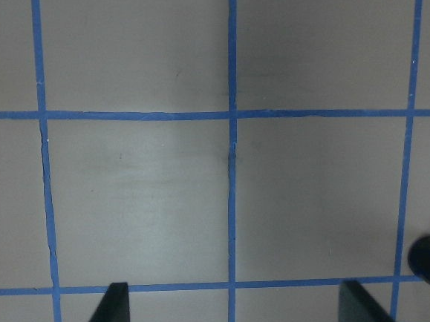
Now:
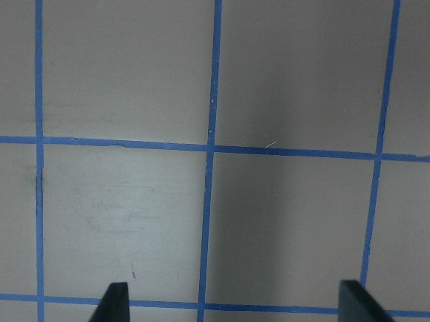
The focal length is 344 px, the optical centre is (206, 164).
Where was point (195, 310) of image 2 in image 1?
[390, 283]
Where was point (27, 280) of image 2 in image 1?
[217, 266]
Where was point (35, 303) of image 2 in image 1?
[226, 291]
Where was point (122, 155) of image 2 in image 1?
[319, 126]
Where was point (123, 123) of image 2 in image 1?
[321, 91]
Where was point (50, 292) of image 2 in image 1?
[242, 277]
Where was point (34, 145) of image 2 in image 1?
[227, 121]
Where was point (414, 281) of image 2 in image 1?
out of view
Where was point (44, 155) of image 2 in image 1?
[237, 131]
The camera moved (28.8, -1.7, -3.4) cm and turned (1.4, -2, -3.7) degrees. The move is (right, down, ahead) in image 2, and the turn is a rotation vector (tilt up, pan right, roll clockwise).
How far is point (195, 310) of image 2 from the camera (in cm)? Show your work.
In image 1: (390, 283)
Lens distortion: small
Without the rotation = (390, 283) rotated by (-1.4, 2, 3.7) degrees = (399, 307)
Parallax in x = 399 - 195 = 204 px
Pixels from centre = 399 - 206 = 193 px
Depth = (focal length * move right - pixels from centre * move ahead) / parallax = (344 * 28.8 - 193 * (-3.4)) / 204 = (9907.2 - (-656.2)) / 204 = 10563.4 / 204 = 51.8 cm
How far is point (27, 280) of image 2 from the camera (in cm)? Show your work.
In image 1: (217, 266)
Lens distortion: small
Without the rotation = (217, 266) rotated by (-1.4, 2, 3.7) degrees = (222, 276)
Parallax in x = 222 - 27 = 195 px
Pixels from centre = 222 - 206 = 16 px
Depth = (focal length * move right - pixels from centre * move ahead) / parallax = (344 * 28.8 - 16 * (-3.4)) / 195 = (9907.2 - (-54.4)) / 195 = 9961.6 / 195 = 51.1 cm
